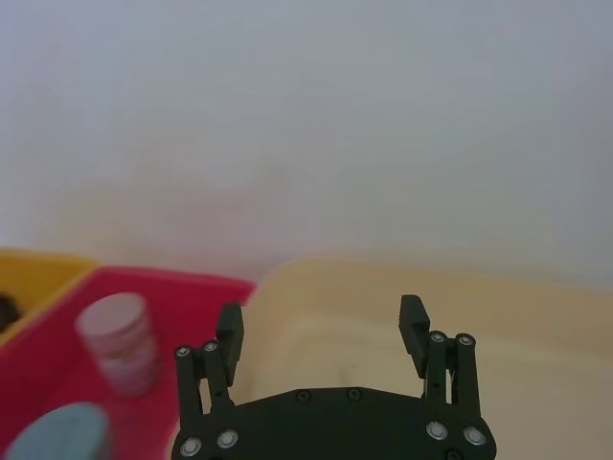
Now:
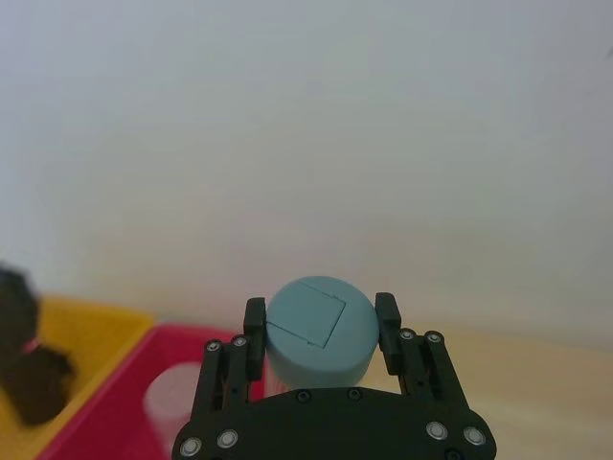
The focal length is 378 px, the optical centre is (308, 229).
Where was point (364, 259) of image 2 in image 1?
[304, 201]
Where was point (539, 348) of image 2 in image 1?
[461, 277]
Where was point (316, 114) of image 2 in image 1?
[250, 58]
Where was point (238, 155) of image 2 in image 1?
[182, 101]
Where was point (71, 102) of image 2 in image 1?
[19, 50]
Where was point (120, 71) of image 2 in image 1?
[65, 18]
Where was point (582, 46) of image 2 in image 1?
out of view
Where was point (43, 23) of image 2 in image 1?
out of view
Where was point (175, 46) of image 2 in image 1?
out of view
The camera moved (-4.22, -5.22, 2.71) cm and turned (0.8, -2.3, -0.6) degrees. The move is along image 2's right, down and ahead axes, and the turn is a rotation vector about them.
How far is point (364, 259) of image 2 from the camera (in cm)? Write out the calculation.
Same point in image 1: (304, 201)
Lens distortion: small
Corrected for the turn = (304, 201) rotated by (-0.8, 2.3, 0.6) degrees = (319, 206)
Shift in y = 206 - 259 = -53 px
Pixels from centre = 206 - 229 = -23 px
Depth = (focal length * move down - pixels from centre * move ahead) / shift = (378 * (-5.22) - (-23) * 2.71) / (-53) = (-1973.16 - (-62.33)) / (-53) = -1910.83 / (-53) = 36.1 cm
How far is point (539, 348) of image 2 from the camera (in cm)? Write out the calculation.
Same point in image 1: (461, 277)
Lens distortion: small
Corrected for the turn = (461, 277) rotated by (-0.8, 2.3, 0.6) degrees = (479, 285)
Shift in y = 285 - 348 = -63 px
Pixels from centre = 285 - 229 = 56 px
Depth = (focal length * move down - pixels from centre * move ahead) / shift = (378 * (-5.22) - 56 * 2.71) / (-63) = (-1973.16 - 151.76) / (-63) = -2124.92 / (-63) = 33.7 cm
